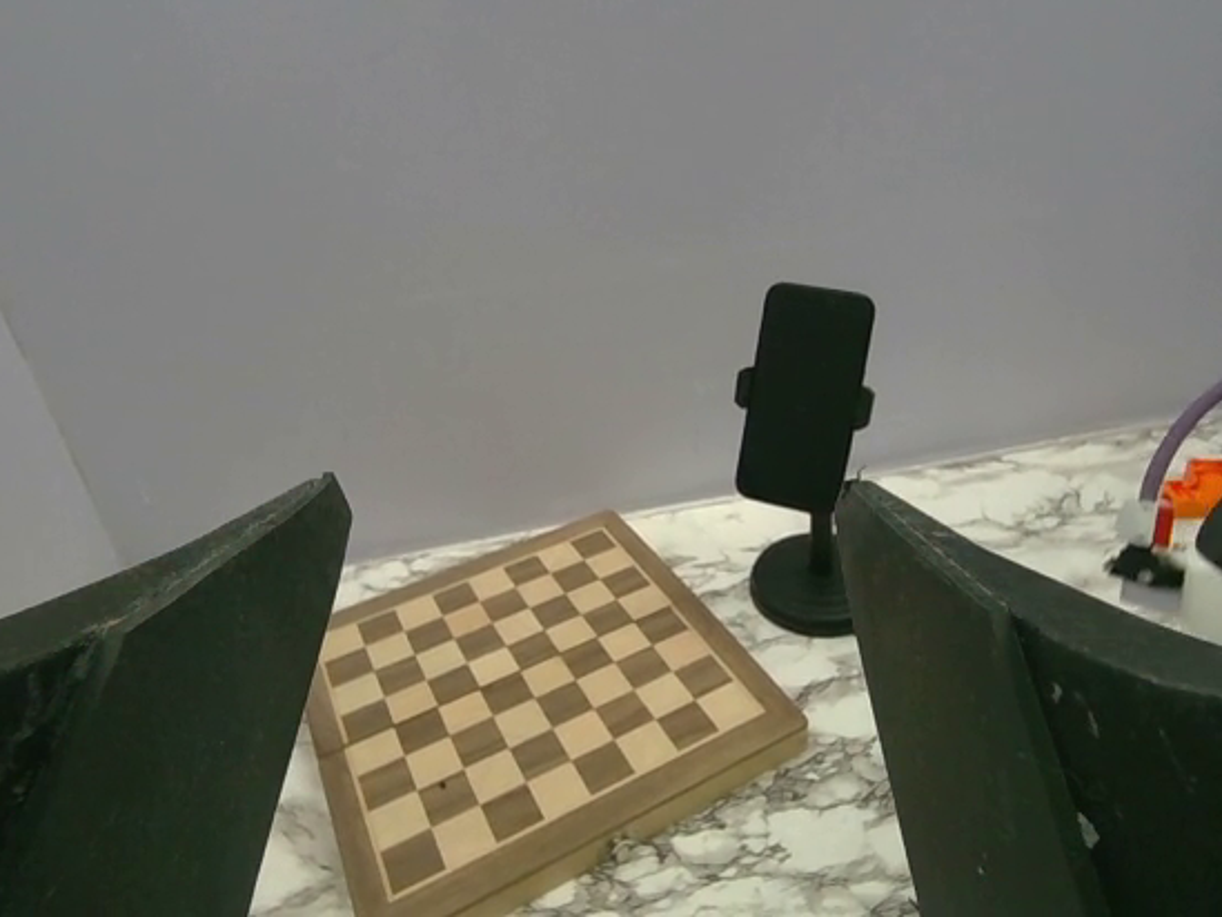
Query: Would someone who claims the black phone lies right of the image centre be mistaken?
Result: No
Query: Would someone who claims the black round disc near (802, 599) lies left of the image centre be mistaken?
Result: Yes
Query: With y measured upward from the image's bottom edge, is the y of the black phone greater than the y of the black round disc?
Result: Yes
